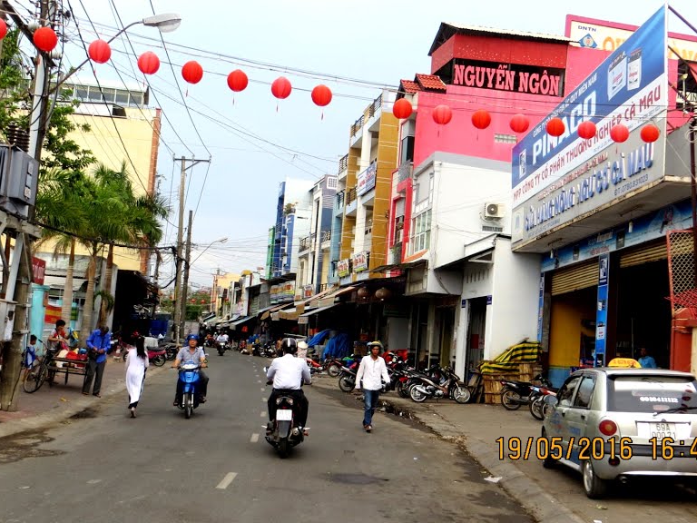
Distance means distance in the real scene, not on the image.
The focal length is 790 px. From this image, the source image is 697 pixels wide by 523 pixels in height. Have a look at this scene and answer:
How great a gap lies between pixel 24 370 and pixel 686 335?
582 inches

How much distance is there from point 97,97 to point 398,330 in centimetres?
3099

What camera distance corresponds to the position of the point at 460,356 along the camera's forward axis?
2965cm

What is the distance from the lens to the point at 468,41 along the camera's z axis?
38192mm

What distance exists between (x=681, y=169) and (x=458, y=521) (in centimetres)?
955

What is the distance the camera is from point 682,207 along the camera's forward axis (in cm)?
1553

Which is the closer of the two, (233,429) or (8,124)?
(233,429)

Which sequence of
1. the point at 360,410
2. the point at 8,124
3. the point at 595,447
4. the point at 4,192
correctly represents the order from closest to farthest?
the point at 595,447 < the point at 4,192 < the point at 8,124 < the point at 360,410

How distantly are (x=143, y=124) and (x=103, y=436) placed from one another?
4246 cm

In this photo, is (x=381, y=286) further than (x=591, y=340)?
Yes

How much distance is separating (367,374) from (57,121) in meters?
10.4

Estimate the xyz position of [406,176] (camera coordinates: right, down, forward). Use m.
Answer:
(2.80, -4.14, 38.61)

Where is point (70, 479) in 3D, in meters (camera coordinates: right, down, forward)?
(-3.24, 2.54, 9.02)

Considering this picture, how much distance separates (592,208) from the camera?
18.0m

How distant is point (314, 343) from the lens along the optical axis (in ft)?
160

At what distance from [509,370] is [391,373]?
4.31 meters

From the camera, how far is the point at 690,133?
1461cm

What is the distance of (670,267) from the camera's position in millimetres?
14502

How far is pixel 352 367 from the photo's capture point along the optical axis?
31.2 metres

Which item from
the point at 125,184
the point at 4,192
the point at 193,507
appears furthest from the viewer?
the point at 125,184

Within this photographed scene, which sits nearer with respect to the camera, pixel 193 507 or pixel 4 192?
pixel 193 507

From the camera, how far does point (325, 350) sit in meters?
46.5

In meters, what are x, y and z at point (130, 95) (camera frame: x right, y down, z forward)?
(-15.95, -12.11, 56.87)
